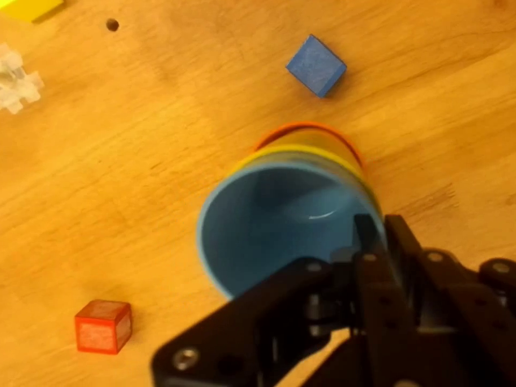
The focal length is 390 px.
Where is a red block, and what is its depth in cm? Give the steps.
Location: (104, 317)
Edges: (100, 352), (105, 300)
Size in the image = √((105 - 100)² + (352 - 300)²) = 52 px
Real size ≈ 4.5 cm
Distance from the camera = focal length · real size / size in the image = 390 · 4.5 / 52 = 33.8 cm
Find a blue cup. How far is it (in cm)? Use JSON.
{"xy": [279, 211], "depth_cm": 21.9}
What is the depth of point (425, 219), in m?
0.327
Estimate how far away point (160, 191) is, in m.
0.335
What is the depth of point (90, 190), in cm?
33.9
